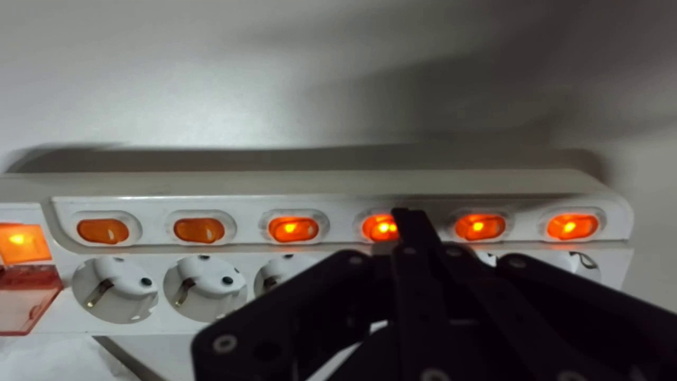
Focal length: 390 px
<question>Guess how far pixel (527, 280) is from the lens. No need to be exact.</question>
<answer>4 in</answer>
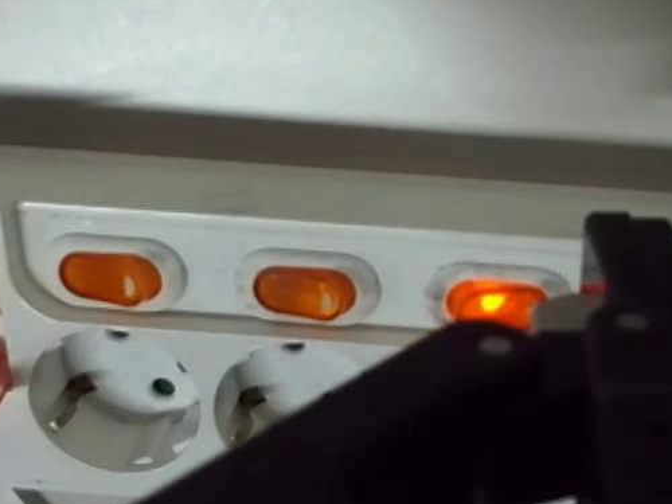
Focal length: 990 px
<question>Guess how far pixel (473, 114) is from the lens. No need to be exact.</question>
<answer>9 in</answer>
